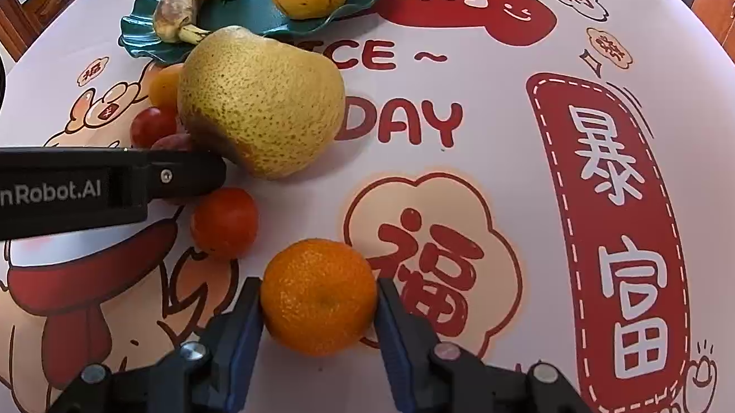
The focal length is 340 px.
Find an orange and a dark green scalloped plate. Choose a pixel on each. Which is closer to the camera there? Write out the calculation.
Orange: pixel (318, 287), depth ≈ 9.8 cm
Dark green scalloped plate: pixel (253, 11), depth ≈ 23.7 cm
Depths: 9.8 < 23.7
Closer: orange
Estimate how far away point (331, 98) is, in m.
0.125
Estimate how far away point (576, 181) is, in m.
0.141
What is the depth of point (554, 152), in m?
0.151
